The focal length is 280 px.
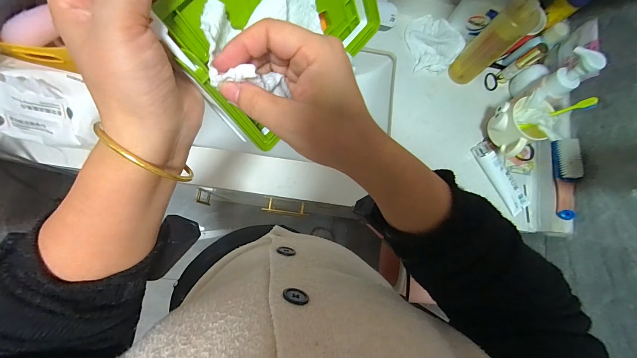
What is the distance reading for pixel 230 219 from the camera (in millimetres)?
1386

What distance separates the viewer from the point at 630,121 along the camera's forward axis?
50.1 centimetres

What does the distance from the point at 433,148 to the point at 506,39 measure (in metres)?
0.236

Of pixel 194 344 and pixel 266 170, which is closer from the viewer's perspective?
pixel 194 344

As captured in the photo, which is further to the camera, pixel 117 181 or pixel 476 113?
pixel 476 113

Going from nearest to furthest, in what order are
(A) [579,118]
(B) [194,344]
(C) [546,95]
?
(B) [194,344], (C) [546,95], (A) [579,118]

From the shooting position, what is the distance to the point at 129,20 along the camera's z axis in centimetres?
13.4

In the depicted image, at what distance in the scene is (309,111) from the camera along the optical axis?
167 millimetres

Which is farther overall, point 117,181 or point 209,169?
point 209,169

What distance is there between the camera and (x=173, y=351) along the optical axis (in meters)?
0.161

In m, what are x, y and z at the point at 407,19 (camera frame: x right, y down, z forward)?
(0.223, -0.399, 0.691)

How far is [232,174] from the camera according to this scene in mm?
562

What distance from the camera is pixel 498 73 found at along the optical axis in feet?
2.196

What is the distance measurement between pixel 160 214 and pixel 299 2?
0.661ft

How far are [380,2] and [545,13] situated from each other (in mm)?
354

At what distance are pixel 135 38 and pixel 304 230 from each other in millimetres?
1254

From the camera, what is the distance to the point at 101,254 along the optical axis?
0.619ft

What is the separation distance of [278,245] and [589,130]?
0.671 metres

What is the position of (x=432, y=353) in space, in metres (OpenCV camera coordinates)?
(0.076, 0.117, 0.185)

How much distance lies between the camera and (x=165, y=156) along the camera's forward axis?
0.174 meters

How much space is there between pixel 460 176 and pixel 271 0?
1.855 ft

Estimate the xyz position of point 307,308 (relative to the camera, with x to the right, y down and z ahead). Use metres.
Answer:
(-0.009, 0.097, 0.206)

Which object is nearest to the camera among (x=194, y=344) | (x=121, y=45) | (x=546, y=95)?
(x=121, y=45)
